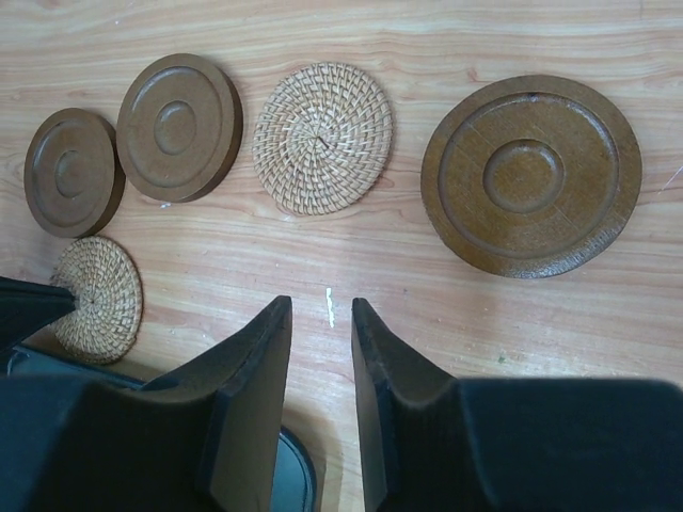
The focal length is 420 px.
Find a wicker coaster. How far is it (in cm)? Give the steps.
Pixel: (323, 127)
Edge pixels: (322, 63), (322, 213)
Size in the image = 213 - 63 = 150 px
Real size ≈ 10.0 cm
Depth = focal length · real size / size in the image = 420 · 10.0 / 150 = 28.0 cm
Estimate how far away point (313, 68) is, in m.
0.274
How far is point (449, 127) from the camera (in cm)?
23.6
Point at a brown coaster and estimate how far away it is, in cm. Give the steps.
Pixel: (178, 130)
Edge pixels: (180, 54), (180, 201)
Size in the image = 201 - 54 = 147 px
Real size ≈ 10.9 cm
Depth = focal length · real size / size in the image = 420 · 10.9 / 147 = 31.1 cm
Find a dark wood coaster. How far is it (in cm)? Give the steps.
Pixel: (75, 180)
Edge pixels: (74, 109), (74, 237)
Size in the image = 237 - 109 = 128 px
Real size ≈ 10.8 cm
Depth = focal length · real size / size in the image = 420 · 10.8 / 128 = 35.4 cm
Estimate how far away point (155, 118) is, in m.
0.314
